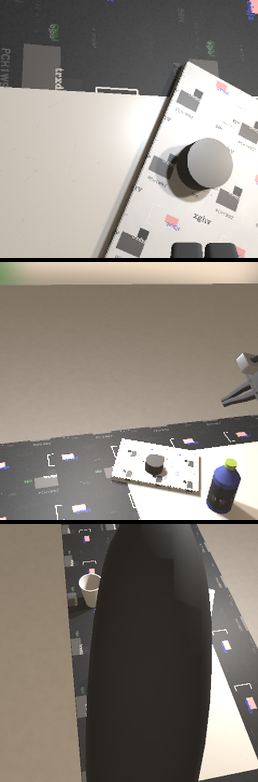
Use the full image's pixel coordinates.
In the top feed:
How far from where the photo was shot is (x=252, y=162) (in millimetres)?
505

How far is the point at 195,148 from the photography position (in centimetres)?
45.4

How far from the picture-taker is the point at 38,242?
17.37 inches

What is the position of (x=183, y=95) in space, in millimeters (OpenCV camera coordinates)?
(65, -39, 500)

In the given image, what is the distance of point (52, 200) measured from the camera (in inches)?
17.84

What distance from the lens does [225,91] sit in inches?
20.34

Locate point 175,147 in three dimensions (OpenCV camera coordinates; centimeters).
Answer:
(5.3, 2.2, 48.3)

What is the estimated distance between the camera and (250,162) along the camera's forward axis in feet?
1.655

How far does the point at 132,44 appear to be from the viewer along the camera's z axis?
1.695 ft

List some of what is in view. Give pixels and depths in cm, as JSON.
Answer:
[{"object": "cylinder", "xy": [205, 164], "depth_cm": 45.3}, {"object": "book", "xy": [205, 212], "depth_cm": 47.6}]

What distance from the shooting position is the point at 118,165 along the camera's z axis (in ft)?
1.571
